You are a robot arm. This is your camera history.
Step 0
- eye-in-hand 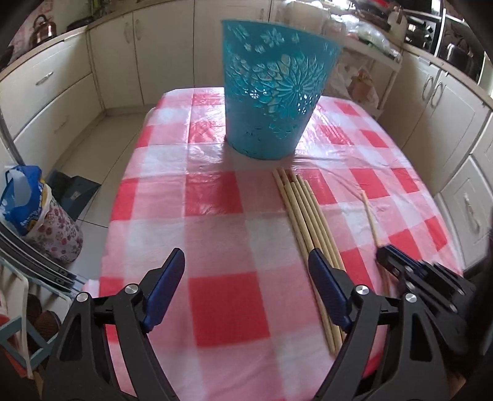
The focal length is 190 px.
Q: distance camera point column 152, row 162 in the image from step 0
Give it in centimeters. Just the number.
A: 21.0
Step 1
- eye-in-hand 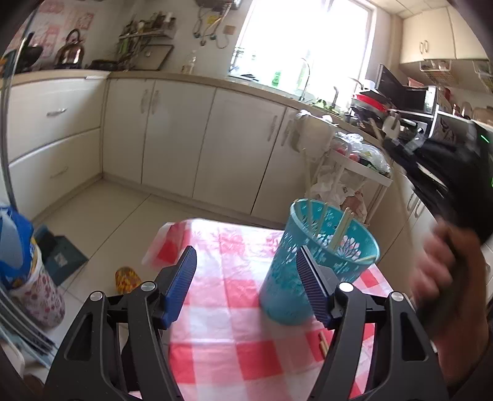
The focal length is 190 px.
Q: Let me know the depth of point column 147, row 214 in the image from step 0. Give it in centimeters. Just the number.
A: 16.7
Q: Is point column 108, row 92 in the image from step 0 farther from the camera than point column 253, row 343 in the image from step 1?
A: yes
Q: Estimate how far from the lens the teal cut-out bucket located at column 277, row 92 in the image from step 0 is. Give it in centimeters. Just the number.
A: 15.7
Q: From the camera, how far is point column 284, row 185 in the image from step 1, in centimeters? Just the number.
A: 106.7
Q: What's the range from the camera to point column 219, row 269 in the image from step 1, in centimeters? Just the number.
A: 30.6
